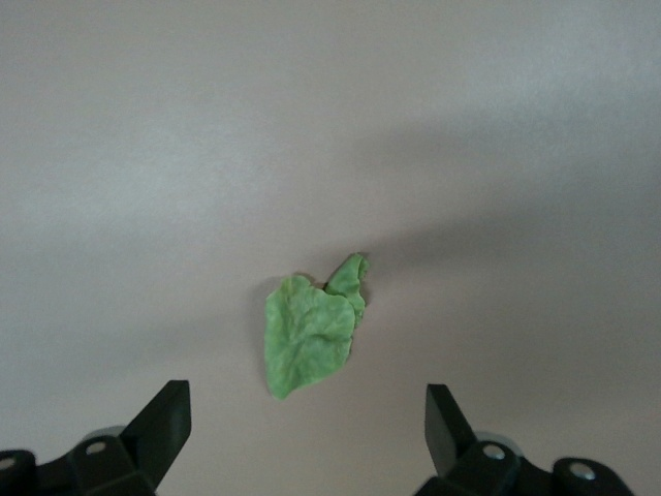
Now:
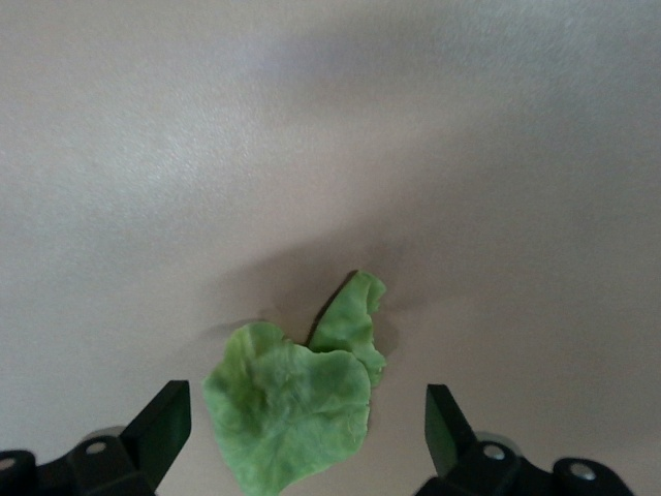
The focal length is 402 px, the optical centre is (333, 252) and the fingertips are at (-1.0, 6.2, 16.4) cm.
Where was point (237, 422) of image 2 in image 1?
[279, 326]
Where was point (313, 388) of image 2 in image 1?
[322, 316]
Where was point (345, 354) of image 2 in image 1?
[343, 299]
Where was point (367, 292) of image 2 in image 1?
[358, 265]
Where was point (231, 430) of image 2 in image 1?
[275, 331]
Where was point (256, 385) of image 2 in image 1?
[291, 311]
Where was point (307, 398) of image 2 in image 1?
[319, 321]
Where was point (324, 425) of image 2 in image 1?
[324, 345]
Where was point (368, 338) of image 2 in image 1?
[356, 291]
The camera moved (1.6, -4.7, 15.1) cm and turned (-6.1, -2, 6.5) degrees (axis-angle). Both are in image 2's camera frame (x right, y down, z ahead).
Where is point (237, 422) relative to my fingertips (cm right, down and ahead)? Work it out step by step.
Same point in image 1: (279, 326)
Lens distortion: small
With the camera's turn undone = (279, 326) rotated by (6.1, 2, -6.5) degrees = (300, 287)
Disparity in y = 287 - 422 = -135 px
Pixels from centre = 287 - 252 = 35 px
Depth = (focal length · move down - pixels from centre · move ahead) / disparity = (402 · (-4.7) - 35 · 15.1) / (-135) = (-1889.4 - 528.5) / (-135) = -2417.9 / (-135) = 17.9 cm
Right of the camera = (x - centre x) · depth / focal length = (237 - 333) · 17.9 / 402 = -4.3 cm
Down from the camera = (y - centre y) · depth / focal length = (422 - 252) · 17.9 / 402 = 7.6 cm
From the fingertips = (right, down, depth) - fingertips = (-4.3, 7.6, 17.9) - (-1.0, 6.2, 16.4) = (-3.3, 1.4, 1.5) cm
Between the fingers? maybe
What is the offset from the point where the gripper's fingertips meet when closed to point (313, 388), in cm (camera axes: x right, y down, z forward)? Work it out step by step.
Same point in image 1: (322, 316)
Lens distortion: small
With the camera's turn undone = (322, 316) rotated by (6.1, 2, -6.5) degrees = (341, 273)
Disparity in y = 273 - 388 = -115 px
Pixels from centre = 273 - 252 = 21 px
Depth = (focal length · move down - pixels from centre · move ahead) / disparity = (402 · (-4.7) - 21 · 15.1) / (-115) = (-1889.4 - 317.1) / (-115) = -2206.5 / (-115) = 19.2 cm
Right of the camera = (x - centre x) · depth / focal length = (313 - 333) · 19.2 / 402 = -1.0 cm
Down from the camera = (y - centre y) · depth / focal length = (388 - 252) · 19.2 / 402 = 6.5 cm
From the fingertips = (right, down, depth) - fingertips = (-1.0, 6.5, 19.2) - (-1.0, 6.2, 16.4) = (0.0, 0.3, 2.8) cm
Between the fingers? no
